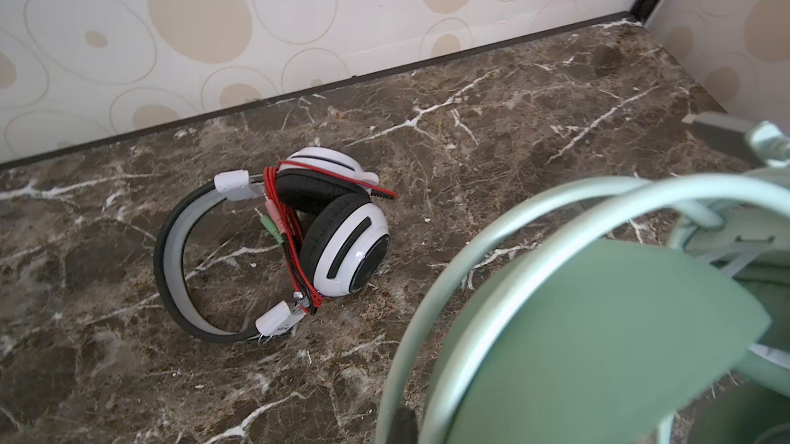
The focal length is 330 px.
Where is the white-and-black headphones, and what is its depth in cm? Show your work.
Location: (319, 184)
Edge pixels: (156, 281), (383, 214)
Apparent span = sqrt((383 - 156)^2 + (281 - 214)^2) = 237 px
True span: about 22.7 cm
Distance from the camera = focal length * true span / apparent span = 330 * 22.7 / 237 = 31.6 cm
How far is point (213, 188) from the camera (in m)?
0.34
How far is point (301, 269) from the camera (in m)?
0.31
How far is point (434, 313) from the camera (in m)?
0.10
